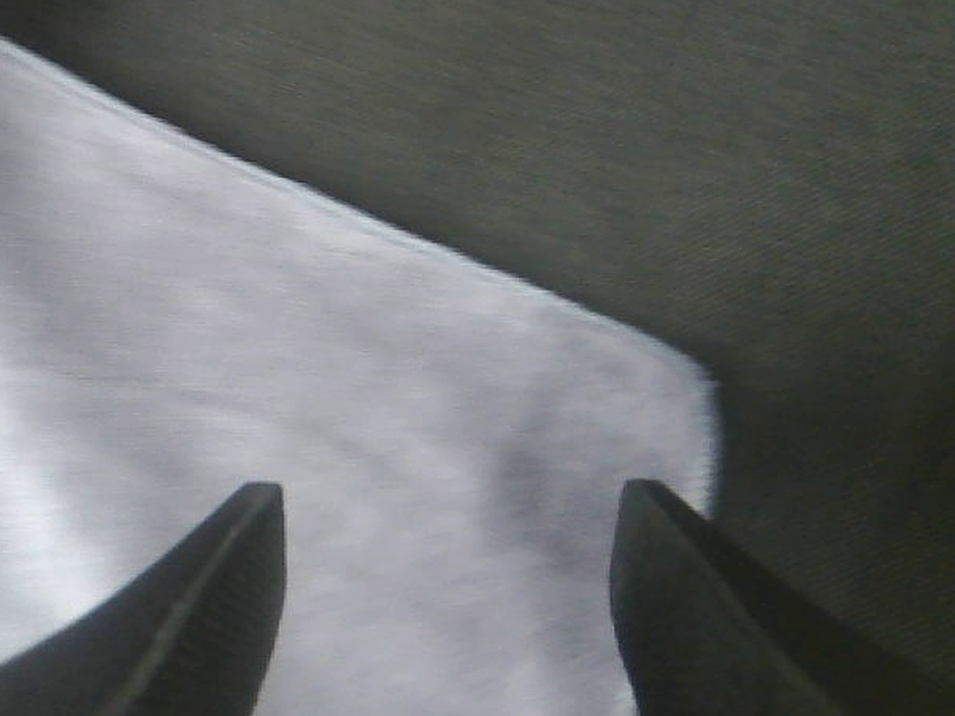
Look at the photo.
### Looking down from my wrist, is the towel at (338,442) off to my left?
yes

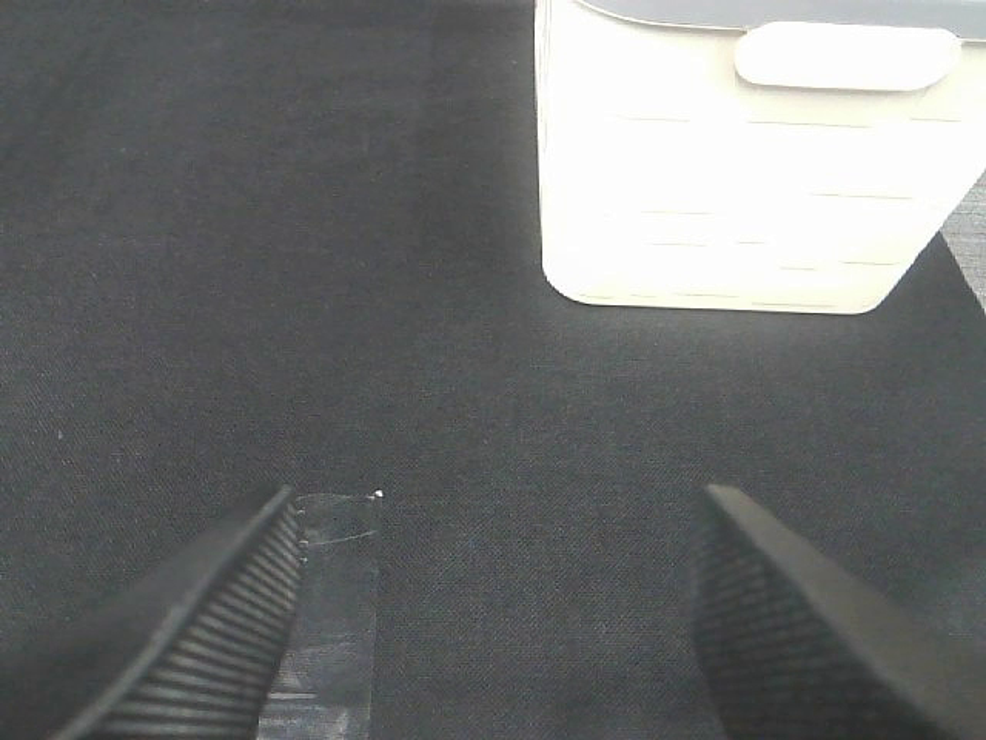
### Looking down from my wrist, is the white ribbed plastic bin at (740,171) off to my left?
no

